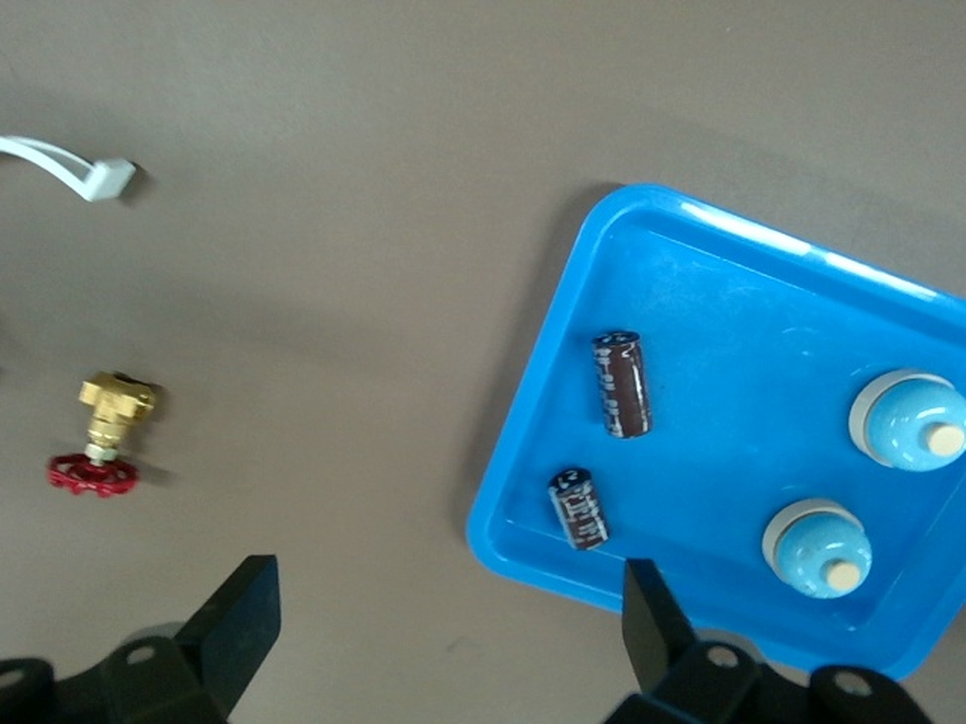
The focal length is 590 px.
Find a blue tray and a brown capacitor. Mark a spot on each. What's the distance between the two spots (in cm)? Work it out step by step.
Blue tray: at (766, 328), depth ~ 36.8 cm
Brown capacitor: at (619, 361), depth ~ 34.5 cm
Gap across the image ~ 10.0 cm
Depth gap = 36.8 - 34.5 = 2.3 cm
Straight-line distance = sqrt(gap across the image**2 + depth gap**2) = sqrt(10.0**2 + 2.3**2) = 10.3 cm
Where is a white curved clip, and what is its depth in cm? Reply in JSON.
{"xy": [101, 180], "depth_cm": 32.9}
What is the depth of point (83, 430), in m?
0.399
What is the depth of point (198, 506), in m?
0.414
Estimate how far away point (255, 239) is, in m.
0.361
